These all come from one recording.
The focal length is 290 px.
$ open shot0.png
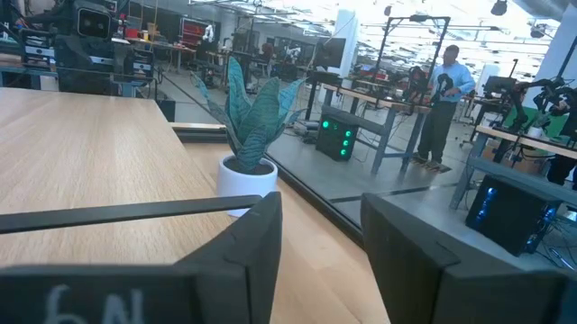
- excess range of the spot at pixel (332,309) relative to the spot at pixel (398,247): 23.9 centimetres
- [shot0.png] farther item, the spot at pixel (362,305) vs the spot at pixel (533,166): The spot at pixel (533,166)
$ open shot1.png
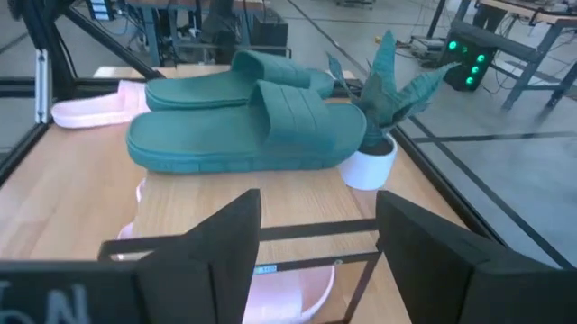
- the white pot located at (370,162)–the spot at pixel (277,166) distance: 23.2 centimetres
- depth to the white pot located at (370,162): 47.7 centimetres
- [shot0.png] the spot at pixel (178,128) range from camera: 75.6 centimetres
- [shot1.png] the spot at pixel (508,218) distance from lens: 169.8 centimetres
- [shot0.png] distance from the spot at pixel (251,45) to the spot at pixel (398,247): 463.7 centimetres
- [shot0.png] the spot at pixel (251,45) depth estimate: 433.5 centimetres
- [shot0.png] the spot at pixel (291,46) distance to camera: 428.9 centimetres
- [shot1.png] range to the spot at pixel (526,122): 265.1 centimetres
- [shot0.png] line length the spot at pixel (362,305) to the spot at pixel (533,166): 302.4 centimetres
